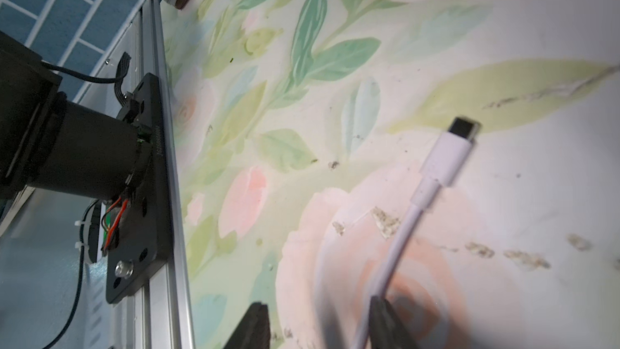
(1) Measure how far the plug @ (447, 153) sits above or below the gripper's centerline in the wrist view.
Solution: 0.042 metres up
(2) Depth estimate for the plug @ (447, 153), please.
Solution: 0.102 metres
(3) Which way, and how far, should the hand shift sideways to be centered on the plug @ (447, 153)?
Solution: 0.049 metres right
